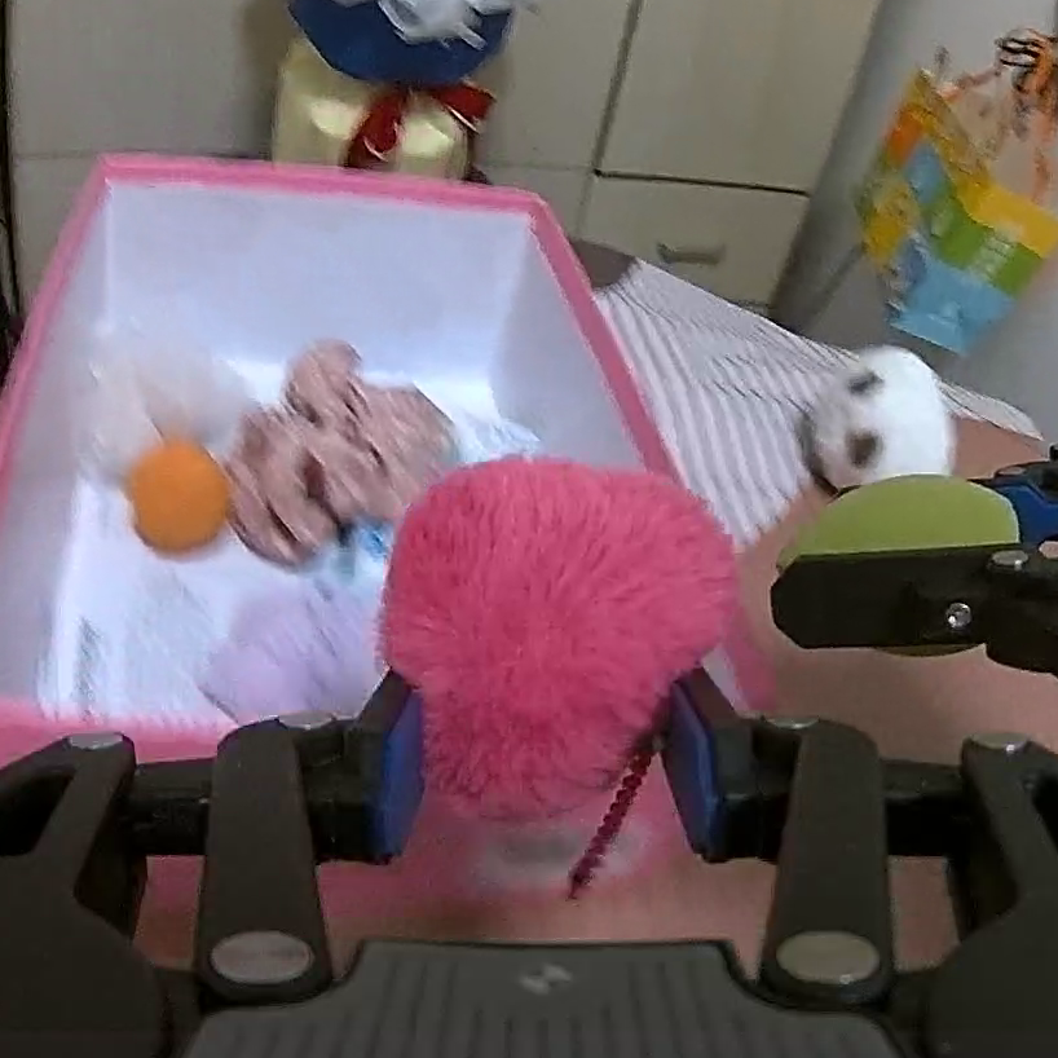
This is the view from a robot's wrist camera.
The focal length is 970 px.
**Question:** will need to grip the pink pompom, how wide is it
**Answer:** Approx. 0.047 meters.

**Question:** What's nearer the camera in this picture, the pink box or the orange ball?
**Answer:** The orange ball.

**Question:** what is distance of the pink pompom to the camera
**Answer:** Approx. 0.136 meters.

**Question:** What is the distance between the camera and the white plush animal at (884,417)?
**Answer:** Approx. 0.460 meters.

